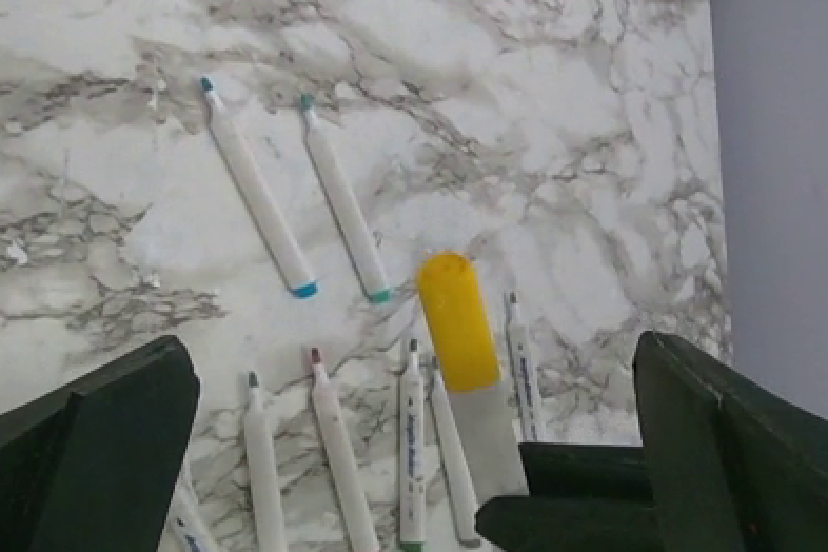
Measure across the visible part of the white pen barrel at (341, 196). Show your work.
Real span ≈ 9.1 cm
Opposite edges: (315, 130), (380, 294)
Span in the image = √((380 - 315)² + (294 - 130)²) = 176 px
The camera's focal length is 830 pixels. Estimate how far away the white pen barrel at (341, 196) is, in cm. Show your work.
Depth = focal length × real span / span in the image = 830 × 9.1 / 176 = 42.9 cm
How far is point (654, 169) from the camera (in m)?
0.690
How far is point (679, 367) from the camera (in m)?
0.123
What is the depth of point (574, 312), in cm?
58.1
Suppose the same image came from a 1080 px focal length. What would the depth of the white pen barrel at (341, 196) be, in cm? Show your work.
Depth = focal length × real span / span in the image = 1080 × 9.1 / 176 = 55.8 cm
